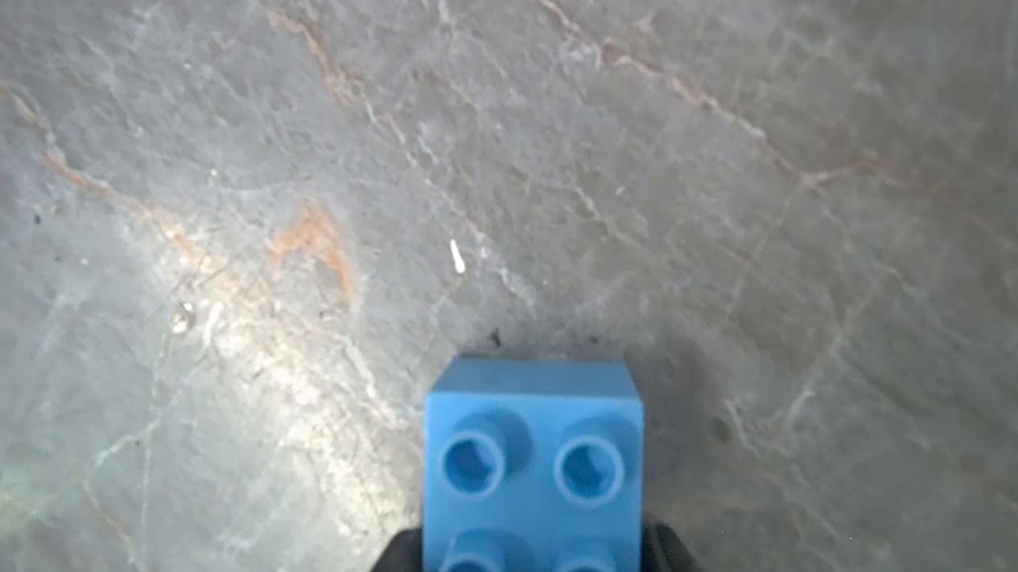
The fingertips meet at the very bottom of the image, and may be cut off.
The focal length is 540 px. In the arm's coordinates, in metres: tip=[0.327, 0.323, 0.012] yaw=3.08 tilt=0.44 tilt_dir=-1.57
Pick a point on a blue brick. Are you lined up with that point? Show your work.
Blue brick: pixel (532, 518)
Spot straight below the gripper: (535, 555)
Offset right in the picture ≈ -0.001 m
Offset up in the picture ≈ 0.014 m
Picture right, in the arm's axes = (cos(yaw), sin(yaw)) = (cos(3.08), sin(3.08)) = (-0.998, 0.062)
Picture up, in the arm's axes = (-sin(yaw), cos(yaw)) = (-0.062, -0.998)
Move = offset right × picture right + offset up × picture up = -0.001 × (-0.998, 0.062) + 0.014 × (-0.062, -0.998) = (0.000, -0.014) m
New position = tip + move = (0.327, 0.323) + (0.000, -0.014) = (0.327, 0.309) m
Distance to move = √(0.000² + (-0.014)²) = 0.014 m
Lined up (within 0.02 m)? 0.014 < 0.02, so yes
